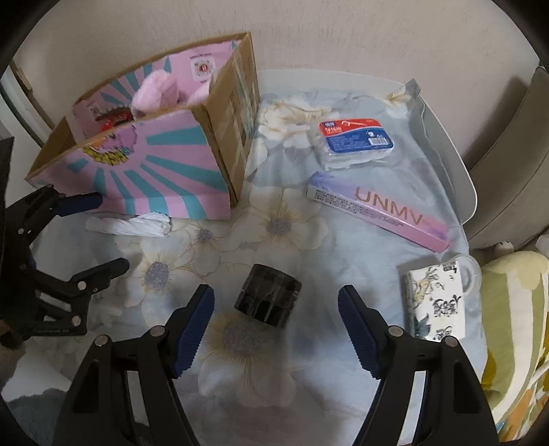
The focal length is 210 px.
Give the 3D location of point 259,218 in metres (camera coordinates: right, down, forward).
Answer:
(-0.011, -0.010, 0.165)

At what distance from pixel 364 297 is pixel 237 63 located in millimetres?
199

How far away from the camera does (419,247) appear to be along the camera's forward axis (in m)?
0.14

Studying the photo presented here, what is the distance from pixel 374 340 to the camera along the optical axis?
6.7 cm

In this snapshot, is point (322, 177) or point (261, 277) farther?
point (322, 177)

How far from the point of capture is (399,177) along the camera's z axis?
0.17 meters

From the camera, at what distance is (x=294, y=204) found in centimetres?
16.7

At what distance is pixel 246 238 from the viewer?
159 millimetres

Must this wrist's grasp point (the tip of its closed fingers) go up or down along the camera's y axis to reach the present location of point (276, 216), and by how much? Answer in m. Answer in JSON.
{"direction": "up", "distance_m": 0.049}

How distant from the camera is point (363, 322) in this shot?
7.9 cm

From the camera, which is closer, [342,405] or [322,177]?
[342,405]

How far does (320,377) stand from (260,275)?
3.28 inches

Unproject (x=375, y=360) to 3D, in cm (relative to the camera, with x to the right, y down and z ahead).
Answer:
(3.8, 4.8, 6.2)

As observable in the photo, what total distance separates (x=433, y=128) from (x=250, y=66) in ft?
0.69

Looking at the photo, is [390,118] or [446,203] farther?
[390,118]

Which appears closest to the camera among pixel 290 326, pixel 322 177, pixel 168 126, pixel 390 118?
pixel 168 126

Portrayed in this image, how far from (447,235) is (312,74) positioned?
0.24 m

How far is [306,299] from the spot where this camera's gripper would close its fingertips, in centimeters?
2.5

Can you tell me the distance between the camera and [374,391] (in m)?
0.11

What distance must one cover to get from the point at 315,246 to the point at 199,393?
14.2cm

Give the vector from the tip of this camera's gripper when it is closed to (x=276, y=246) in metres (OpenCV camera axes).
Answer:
(0.000, -0.026, 0.026)

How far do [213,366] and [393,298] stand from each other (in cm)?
13.9

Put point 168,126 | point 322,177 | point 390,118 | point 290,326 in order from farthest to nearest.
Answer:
point 390,118, point 322,177, point 290,326, point 168,126

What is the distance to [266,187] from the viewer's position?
6.92 inches

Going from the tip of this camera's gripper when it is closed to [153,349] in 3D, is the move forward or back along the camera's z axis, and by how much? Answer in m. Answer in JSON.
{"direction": "back", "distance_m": 0.070}

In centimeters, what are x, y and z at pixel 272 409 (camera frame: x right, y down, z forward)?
(-0.1, 12.3, 10.7)

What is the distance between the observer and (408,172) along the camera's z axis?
173mm
